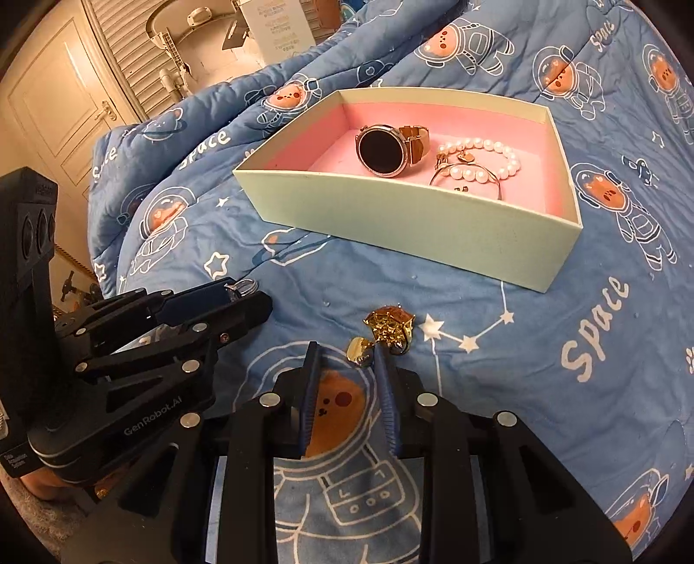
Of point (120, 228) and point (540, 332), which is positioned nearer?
point (540, 332)

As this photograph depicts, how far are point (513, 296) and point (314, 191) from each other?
0.389ft

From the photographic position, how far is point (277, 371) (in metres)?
0.122

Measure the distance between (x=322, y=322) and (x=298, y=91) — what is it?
0.918 feet

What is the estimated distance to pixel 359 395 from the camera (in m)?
0.108

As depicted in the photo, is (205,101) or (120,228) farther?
(120,228)

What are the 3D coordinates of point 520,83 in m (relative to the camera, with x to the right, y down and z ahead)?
(0.195, -0.220, 0.189)

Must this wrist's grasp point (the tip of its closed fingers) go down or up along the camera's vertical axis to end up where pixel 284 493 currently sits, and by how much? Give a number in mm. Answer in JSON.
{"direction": "down", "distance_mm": 54}

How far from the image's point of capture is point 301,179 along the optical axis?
0.135 meters

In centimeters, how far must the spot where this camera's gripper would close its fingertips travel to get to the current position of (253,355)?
5.0

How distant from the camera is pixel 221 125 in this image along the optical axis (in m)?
0.267

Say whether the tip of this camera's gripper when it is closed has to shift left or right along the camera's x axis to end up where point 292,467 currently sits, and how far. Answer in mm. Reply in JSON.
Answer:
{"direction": "left", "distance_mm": 24}

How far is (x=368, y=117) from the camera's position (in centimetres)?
23.2

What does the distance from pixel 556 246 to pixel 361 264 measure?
102 mm

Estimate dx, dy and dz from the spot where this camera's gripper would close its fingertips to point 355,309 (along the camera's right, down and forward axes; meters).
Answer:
(0.003, -0.021, 0.005)

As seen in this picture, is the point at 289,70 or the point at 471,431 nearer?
the point at 471,431

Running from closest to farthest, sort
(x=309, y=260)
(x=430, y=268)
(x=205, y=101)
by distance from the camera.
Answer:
(x=430, y=268), (x=309, y=260), (x=205, y=101)

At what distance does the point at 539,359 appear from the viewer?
3.72 inches

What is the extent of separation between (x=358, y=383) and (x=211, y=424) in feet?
0.216

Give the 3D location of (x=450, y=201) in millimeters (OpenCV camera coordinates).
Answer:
(42, -32, 101)

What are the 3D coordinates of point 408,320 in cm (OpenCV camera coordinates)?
(2.8, 1.9, 11.8)

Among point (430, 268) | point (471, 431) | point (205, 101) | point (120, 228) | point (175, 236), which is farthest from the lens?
point (120, 228)

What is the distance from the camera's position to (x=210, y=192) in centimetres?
23.0

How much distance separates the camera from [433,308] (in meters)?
0.124

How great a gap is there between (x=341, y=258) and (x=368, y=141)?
92mm

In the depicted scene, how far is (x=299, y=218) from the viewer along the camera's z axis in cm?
16.9

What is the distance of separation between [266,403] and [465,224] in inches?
4.09
